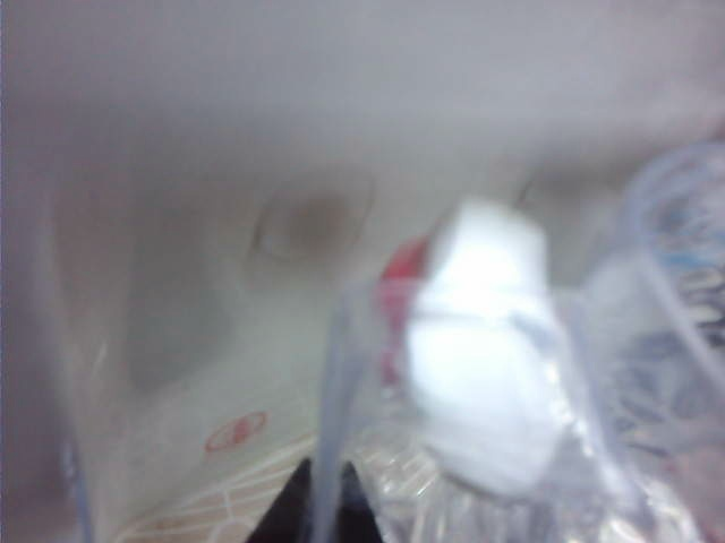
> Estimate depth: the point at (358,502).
83 mm
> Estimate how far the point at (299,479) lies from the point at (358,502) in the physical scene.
11 mm
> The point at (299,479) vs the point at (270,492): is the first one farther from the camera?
nope
